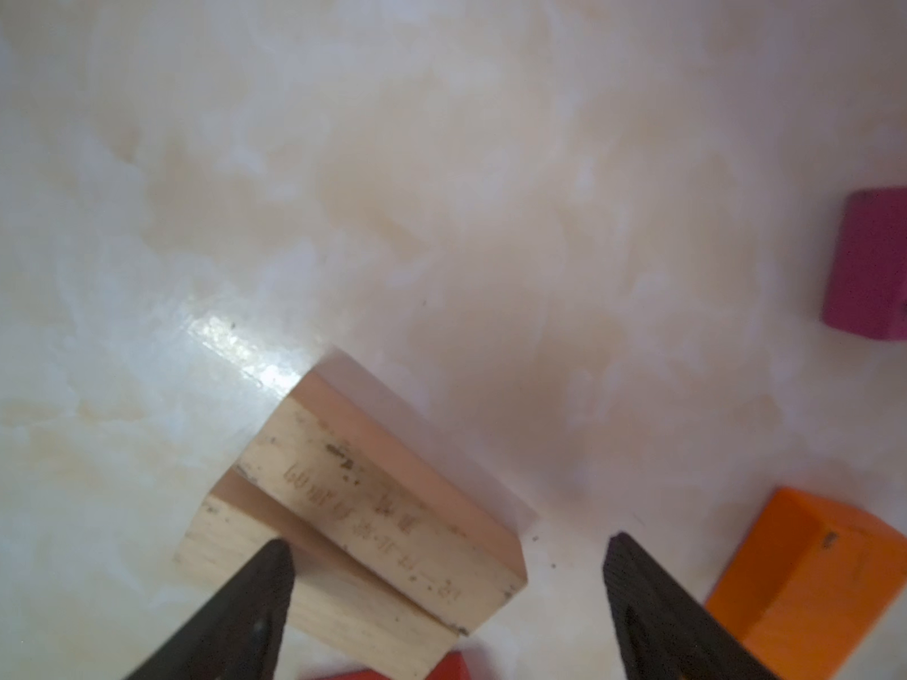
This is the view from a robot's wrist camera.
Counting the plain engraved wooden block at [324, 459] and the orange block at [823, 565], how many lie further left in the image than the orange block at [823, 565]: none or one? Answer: One.
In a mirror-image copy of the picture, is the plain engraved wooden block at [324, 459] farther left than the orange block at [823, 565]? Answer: No.
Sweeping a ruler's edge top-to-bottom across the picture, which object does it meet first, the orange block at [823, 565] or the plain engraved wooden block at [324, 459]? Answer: The plain engraved wooden block.
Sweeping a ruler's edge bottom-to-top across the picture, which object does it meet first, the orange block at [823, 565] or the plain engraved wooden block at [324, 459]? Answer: The orange block.
